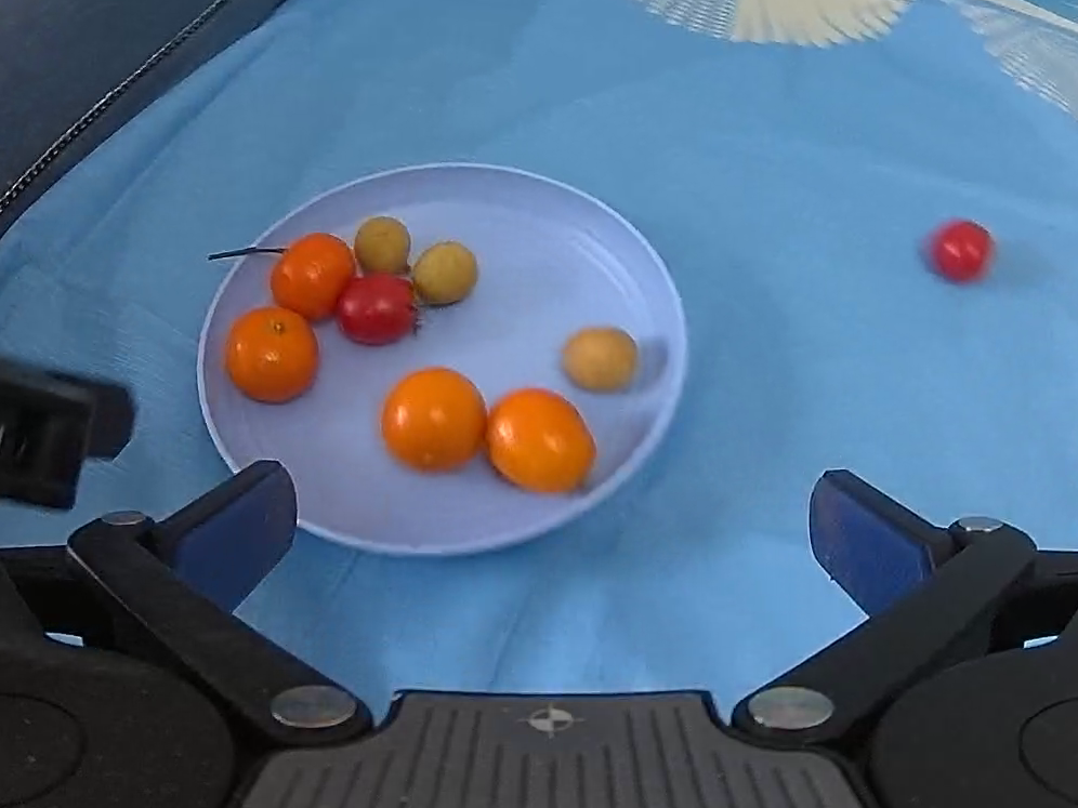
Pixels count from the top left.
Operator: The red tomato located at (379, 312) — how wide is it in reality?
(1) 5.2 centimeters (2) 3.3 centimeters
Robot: 2
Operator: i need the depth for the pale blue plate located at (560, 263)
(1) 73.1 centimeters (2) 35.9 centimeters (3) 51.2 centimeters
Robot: 2
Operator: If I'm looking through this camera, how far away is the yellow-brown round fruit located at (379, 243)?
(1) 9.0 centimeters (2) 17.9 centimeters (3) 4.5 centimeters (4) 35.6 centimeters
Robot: 4
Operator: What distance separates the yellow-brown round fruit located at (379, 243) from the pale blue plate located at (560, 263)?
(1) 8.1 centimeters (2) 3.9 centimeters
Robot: 1
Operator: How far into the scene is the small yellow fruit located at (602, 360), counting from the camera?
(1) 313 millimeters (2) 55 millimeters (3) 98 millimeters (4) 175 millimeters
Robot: 1
